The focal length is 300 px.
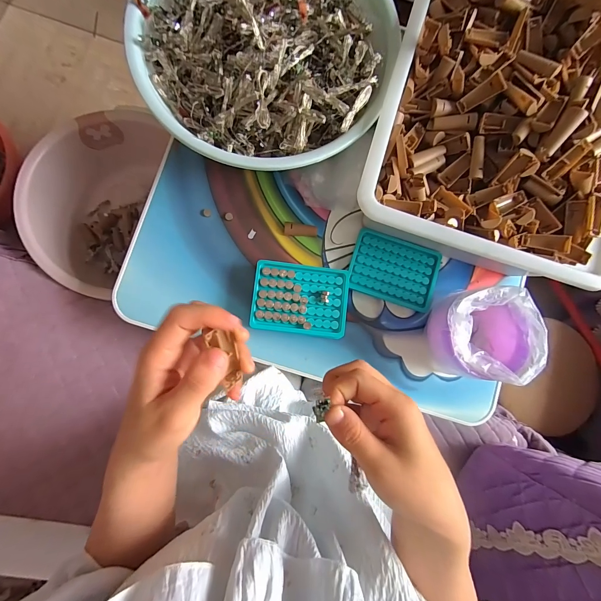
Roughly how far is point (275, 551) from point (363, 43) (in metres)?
0.531

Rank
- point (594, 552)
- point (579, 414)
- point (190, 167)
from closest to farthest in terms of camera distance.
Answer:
point (594, 552)
point (190, 167)
point (579, 414)

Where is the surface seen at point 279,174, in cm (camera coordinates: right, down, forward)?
(-3.2, -19.2, 46.3)

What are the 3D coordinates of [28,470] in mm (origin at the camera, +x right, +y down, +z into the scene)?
(-410, 256, 458)

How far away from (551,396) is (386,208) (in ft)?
2.257

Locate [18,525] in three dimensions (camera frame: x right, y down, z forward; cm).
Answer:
(-41.1, 32.9, 44.3)

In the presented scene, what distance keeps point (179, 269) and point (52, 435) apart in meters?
0.328

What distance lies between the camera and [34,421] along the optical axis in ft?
1.506

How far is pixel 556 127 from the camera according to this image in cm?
34.0

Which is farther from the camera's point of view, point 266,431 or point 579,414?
point 579,414

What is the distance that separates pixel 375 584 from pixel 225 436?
0.222 m

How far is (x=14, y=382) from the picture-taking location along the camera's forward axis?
454mm

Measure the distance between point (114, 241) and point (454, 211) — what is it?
62.1 centimetres

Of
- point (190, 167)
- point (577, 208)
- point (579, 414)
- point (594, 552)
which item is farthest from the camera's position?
point (579, 414)

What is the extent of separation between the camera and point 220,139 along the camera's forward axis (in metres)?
0.382

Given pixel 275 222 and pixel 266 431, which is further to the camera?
pixel 275 222

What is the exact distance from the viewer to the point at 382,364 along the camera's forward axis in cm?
45.6

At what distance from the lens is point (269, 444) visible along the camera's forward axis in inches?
14.51

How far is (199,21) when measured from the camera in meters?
0.372

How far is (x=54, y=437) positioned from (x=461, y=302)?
62.1 centimetres

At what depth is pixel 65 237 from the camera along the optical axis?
576 mm

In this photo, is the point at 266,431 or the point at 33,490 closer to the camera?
the point at 266,431

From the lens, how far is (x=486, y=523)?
1.312 ft
